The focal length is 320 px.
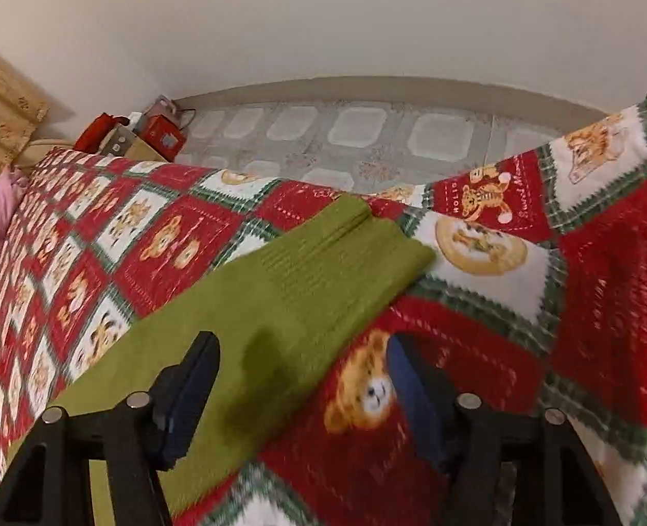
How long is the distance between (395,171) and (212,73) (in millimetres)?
1012

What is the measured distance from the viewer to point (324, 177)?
1.036 meters

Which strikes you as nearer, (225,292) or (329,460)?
(329,460)

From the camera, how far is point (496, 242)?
0.153 m

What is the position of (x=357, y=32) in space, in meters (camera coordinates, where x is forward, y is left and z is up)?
(0.795, -0.119, 0.707)

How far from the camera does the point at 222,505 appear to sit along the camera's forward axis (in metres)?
0.125

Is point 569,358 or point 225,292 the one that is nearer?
point 569,358

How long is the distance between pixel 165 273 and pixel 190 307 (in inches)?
2.19

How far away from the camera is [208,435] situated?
145 millimetres

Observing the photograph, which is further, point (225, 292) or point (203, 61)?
point (203, 61)

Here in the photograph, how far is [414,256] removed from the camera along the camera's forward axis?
16.2 cm

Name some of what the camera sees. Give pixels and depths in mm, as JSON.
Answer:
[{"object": "tiled floor", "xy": [349, 132], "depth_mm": 1086}]

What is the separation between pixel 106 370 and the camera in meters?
0.202

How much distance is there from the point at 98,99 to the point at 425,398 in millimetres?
1920

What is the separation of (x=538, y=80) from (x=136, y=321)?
3.353ft

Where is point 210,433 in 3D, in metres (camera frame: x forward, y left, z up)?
(0.145, 0.059, -0.092)

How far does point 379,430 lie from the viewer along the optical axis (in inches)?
4.91

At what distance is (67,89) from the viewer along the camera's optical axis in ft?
3.482
